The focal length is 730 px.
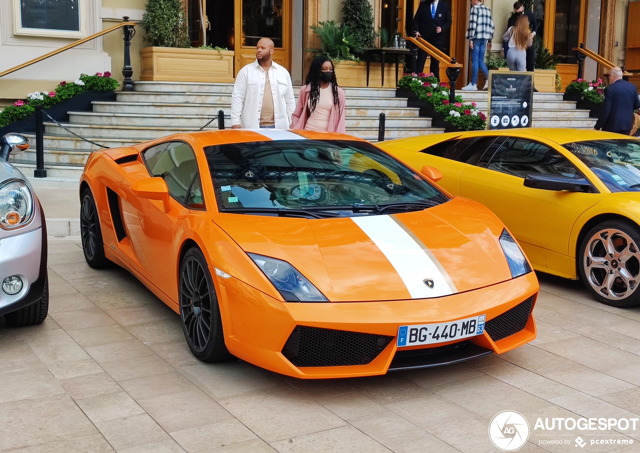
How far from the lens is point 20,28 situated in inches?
483

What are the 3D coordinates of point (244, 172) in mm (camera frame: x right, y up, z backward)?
(-463, 331, -4430)

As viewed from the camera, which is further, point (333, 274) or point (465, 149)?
point (465, 149)

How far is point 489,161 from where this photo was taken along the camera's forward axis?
6367mm

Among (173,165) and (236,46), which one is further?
(236,46)

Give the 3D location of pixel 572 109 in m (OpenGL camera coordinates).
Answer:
(5.42, 2.52, -15.59)

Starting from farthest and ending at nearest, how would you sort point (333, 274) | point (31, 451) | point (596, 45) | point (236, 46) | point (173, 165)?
point (596, 45) > point (236, 46) > point (173, 165) > point (333, 274) > point (31, 451)

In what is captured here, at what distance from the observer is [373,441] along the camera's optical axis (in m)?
3.16

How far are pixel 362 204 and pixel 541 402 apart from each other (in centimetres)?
149

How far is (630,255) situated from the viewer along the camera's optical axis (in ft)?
16.9

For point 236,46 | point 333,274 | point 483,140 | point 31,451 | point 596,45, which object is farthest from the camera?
point 596,45

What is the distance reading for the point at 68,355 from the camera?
4.20 metres

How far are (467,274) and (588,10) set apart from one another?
16.9 metres

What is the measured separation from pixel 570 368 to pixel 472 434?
110 centimetres

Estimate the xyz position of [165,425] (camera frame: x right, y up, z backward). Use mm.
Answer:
(-702, -903, -3303)

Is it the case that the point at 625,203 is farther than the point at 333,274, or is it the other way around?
the point at 625,203

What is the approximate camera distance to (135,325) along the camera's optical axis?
4.76 metres

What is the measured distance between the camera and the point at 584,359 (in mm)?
4219

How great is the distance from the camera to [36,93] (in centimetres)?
1183

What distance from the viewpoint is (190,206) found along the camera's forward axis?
4352 millimetres

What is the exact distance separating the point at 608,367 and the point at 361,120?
8973 millimetres

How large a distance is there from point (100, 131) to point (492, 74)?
19.9ft

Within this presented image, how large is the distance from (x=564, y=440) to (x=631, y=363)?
1205 millimetres
